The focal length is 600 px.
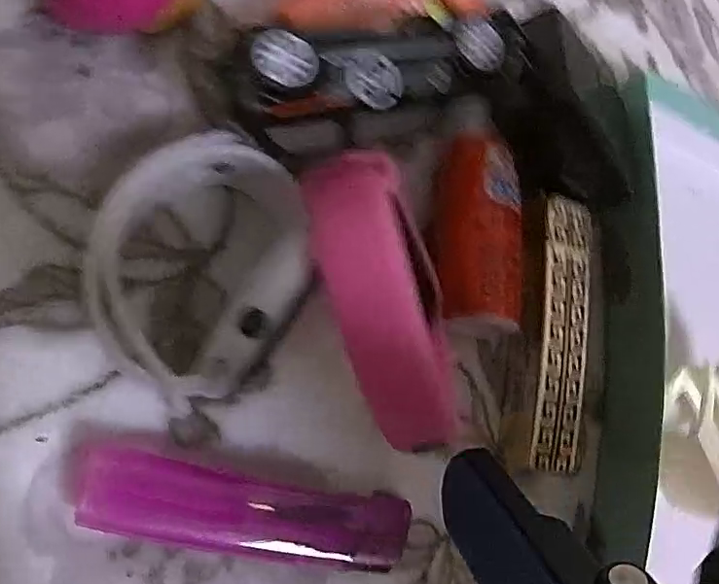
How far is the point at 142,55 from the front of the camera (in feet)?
0.451

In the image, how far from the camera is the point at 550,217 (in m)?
0.168

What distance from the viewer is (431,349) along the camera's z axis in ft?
0.362

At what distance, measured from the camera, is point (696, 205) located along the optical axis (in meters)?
0.228

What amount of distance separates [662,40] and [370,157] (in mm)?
215

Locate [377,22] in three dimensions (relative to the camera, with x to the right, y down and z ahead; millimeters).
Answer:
(8, -70, 147)

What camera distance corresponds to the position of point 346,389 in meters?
0.147

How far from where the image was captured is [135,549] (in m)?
0.119

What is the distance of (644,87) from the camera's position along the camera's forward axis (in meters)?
0.176

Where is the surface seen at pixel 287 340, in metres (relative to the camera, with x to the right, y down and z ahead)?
(-0.017, 0.012, 0.142)

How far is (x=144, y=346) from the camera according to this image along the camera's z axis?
10.9 cm

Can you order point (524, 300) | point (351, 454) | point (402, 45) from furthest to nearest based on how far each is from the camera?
point (524, 300) > point (351, 454) > point (402, 45)

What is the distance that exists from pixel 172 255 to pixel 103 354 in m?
0.028

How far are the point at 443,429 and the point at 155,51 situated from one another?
0.114m

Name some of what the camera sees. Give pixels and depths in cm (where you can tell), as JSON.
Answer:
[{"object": "toy car", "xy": [356, 70], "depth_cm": 11.1}, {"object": "pink strap", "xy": [382, 299], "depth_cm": 10.6}, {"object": "white ring", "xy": [191, 259]}, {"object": "orange tube", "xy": [478, 230], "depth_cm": 15.1}, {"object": "purple lighter", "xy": [240, 512], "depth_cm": 11.7}]

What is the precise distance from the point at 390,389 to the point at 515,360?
0.073 meters

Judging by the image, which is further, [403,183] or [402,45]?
[403,183]

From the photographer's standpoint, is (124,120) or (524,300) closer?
(124,120)
